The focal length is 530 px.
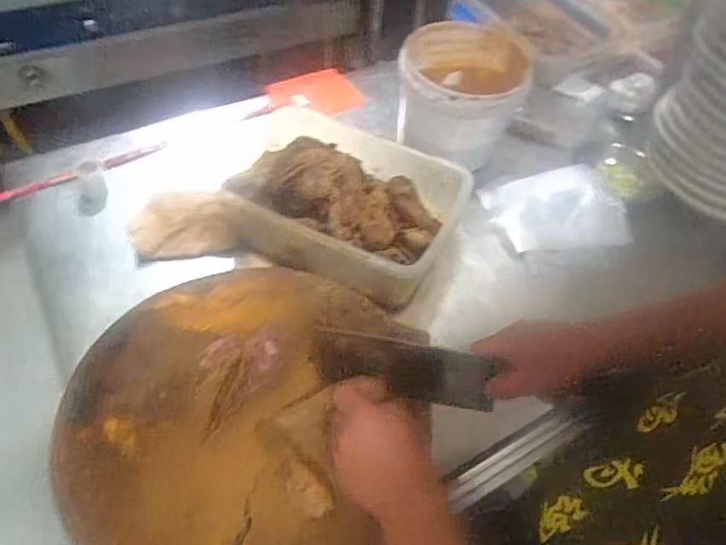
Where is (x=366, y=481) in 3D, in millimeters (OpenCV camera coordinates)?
(3, 187, 476)

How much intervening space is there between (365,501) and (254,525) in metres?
0.127

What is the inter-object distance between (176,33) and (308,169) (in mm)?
902

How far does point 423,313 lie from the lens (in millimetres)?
765

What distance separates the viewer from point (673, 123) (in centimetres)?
90.6

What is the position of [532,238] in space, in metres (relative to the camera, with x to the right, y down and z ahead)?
(0.278, -0.057, 0.878)

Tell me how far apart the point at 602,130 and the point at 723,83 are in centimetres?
22.8

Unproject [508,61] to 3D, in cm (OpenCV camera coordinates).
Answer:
(28.2, -41.0, 103.7)

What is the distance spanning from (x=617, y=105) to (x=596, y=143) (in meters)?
0.113

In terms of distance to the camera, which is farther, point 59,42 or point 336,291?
point 59,42

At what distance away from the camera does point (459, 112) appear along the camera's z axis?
85.3cm

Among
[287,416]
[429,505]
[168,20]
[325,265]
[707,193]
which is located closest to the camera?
[429,505]

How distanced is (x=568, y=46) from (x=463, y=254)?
59.2 cm

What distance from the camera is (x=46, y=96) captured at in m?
1.515

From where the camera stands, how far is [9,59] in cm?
133.2

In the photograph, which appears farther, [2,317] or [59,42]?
[2,317]

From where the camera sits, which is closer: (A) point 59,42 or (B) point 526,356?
(B) point 526,356

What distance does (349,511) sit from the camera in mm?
524

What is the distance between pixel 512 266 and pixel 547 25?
2.072 ft

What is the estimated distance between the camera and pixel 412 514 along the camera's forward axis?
0.467 m

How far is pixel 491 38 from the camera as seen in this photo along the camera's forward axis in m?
0.972

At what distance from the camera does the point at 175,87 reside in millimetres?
1729

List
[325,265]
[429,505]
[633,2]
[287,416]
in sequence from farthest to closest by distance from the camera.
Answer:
[633,2]
[325,265]
[287,416]
[429,505]
